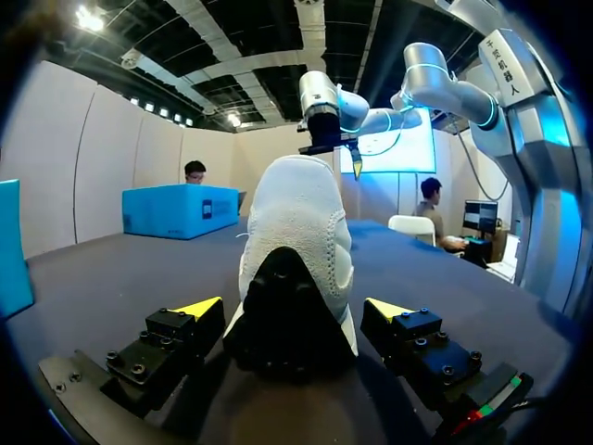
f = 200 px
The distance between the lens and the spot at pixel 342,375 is 9.3 centimeters.
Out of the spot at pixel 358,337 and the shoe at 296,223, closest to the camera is the shoe at 296,223.
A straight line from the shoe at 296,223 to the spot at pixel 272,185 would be 2.3 centimeters long.
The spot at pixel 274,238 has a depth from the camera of 8.6 centimeters.
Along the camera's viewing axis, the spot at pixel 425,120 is 130.5 centimeters out.
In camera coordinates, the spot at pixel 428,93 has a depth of 30.2 centimeters.
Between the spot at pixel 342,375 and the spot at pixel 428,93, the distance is 54.6 centimeters.
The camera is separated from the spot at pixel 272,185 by 9.2 centimeters.
